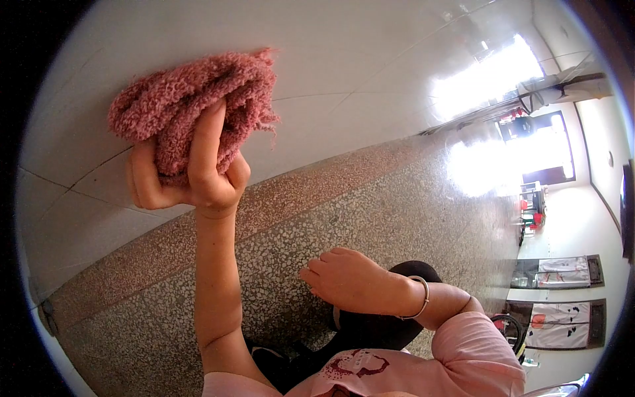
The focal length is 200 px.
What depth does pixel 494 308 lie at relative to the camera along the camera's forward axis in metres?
1.894

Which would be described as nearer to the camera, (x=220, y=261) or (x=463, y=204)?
(x=220, y=261)

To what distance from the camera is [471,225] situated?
1341 mm

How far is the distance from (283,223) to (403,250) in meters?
0.574

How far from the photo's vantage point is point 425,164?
3.416 feet

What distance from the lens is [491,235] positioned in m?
1.681

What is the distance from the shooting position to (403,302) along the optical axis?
0.698 feet

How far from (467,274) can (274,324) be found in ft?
4.791

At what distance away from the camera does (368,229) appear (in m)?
0.781

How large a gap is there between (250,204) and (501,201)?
3.151m

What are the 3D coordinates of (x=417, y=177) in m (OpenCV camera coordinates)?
(0.472, -0.171, 0.971)

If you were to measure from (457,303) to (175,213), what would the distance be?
2.154 feet

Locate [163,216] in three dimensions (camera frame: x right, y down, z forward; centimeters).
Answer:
(-44.1, 1.4, 42.4)

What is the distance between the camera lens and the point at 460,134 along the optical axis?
59.80 inches

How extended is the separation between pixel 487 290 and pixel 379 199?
6.559ft

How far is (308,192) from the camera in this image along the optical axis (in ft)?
2.165

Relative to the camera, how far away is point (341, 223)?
718mm

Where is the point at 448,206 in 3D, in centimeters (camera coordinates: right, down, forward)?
(78.3, -2.7, 113.8)

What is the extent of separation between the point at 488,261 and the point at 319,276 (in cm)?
220.4
